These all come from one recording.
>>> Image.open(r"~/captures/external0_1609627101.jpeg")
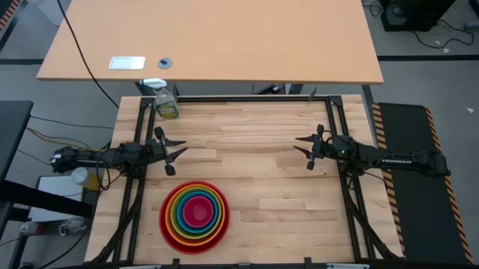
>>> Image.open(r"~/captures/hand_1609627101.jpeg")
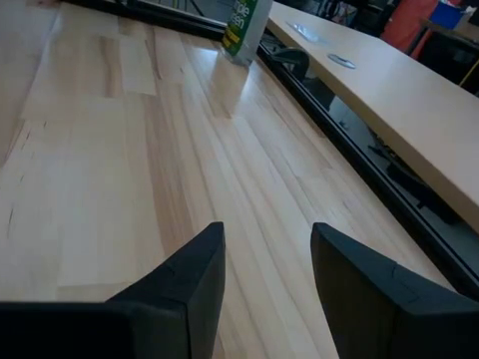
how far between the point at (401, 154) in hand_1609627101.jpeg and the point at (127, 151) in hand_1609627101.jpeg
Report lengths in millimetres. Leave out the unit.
401
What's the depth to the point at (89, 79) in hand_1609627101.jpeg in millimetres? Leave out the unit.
391
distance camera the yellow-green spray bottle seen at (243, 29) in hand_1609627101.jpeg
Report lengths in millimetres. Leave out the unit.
593
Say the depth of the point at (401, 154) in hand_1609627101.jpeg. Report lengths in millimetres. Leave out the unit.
494
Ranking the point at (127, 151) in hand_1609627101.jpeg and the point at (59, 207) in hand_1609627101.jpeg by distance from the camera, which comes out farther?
point at (127, 151) in hand_1609627101.jpeg
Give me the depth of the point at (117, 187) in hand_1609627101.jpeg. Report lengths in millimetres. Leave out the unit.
266
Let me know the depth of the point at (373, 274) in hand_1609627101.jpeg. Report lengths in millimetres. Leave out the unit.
69
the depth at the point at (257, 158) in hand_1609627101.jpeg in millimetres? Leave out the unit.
378
